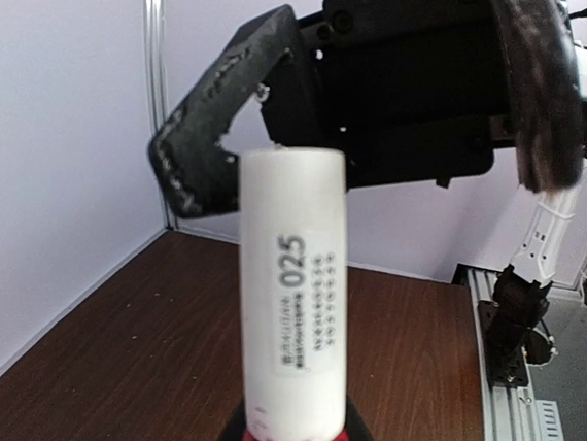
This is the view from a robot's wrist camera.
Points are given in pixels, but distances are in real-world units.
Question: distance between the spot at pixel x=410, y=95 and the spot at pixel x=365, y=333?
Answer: about 49.6cm

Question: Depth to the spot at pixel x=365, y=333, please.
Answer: about 53.6cm

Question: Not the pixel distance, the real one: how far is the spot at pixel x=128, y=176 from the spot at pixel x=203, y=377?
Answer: about 47.2cm

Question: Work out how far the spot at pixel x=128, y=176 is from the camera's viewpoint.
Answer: about 70.1cm

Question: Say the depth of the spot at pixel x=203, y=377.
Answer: about 44.7cm

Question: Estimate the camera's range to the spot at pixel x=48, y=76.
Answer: about 45.9cm

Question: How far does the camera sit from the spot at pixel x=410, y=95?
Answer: about 10.0cm

